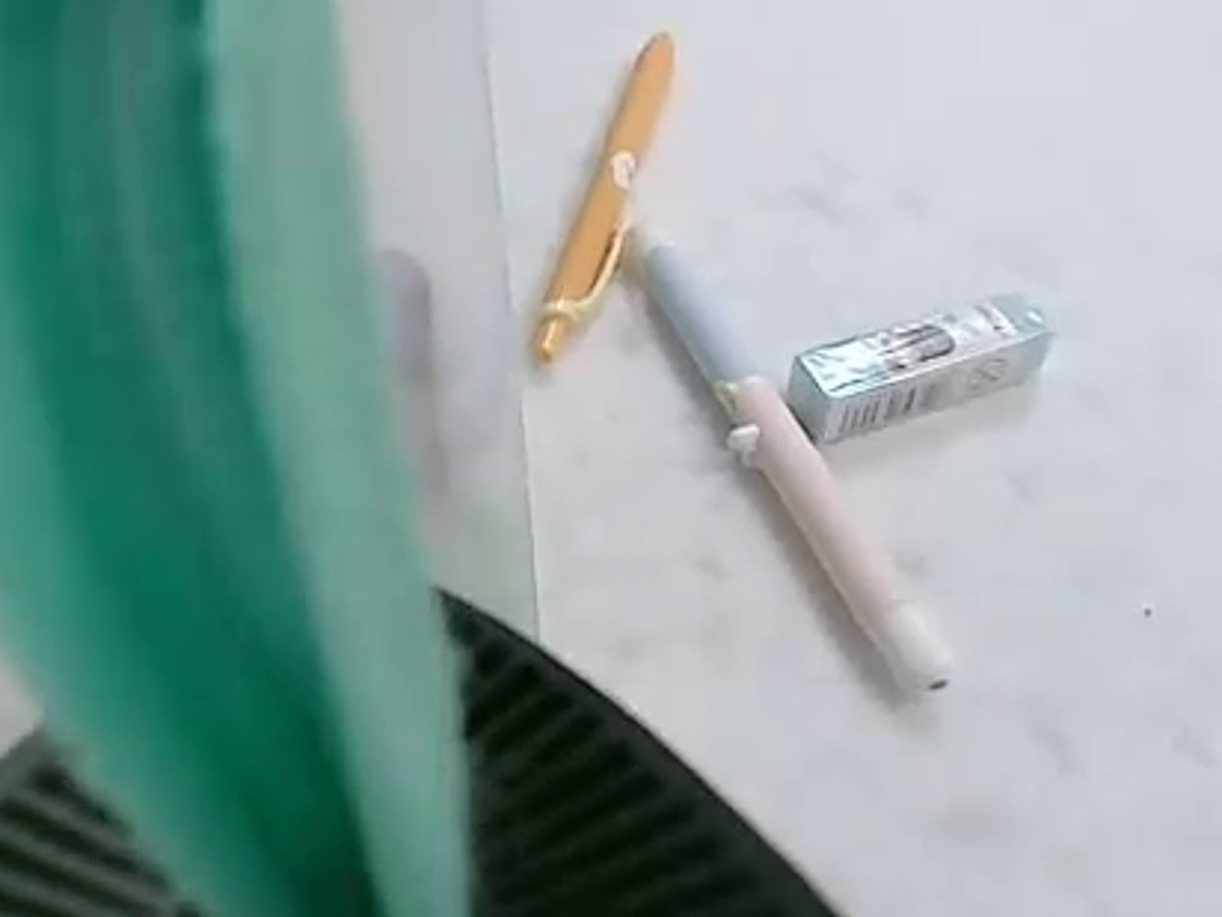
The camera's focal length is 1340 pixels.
Q: Would the pale blue-and-pink pen at <796, 479> survive a crop that discards the left half of the image?
A: yes
Q: If objects were handed over in order from the top of the image to the bottom, which of the pale blue-and-pink pen at <796, 479> or the orange pen at <609, 191> would be handed over first?
A: the orange pen
Q: With x increasing rightward in the image, would sorting the list [the orange pen at <609, 191>, the pale blue-and-pink pen at <796, 479>] by ascending x leave it unchanged?
A: yes
Q: After a pan to centre the small teal box at <915, 363> that goes twice as far as needed, on which side of centre does the small teal box at <915, 363> end up, right or left?
A: left
